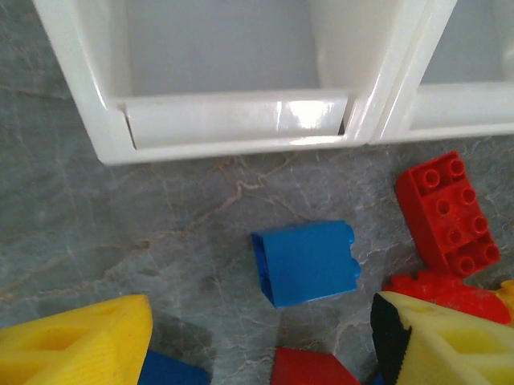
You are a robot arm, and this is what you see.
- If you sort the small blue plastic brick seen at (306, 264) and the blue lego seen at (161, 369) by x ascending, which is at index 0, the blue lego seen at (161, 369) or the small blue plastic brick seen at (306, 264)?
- the blue lego
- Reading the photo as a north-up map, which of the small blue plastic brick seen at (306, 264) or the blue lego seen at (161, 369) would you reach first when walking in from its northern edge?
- the small blue plastic brick
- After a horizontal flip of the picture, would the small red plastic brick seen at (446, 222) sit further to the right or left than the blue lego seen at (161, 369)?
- left
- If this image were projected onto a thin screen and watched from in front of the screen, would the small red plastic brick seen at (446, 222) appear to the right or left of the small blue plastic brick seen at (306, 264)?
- right
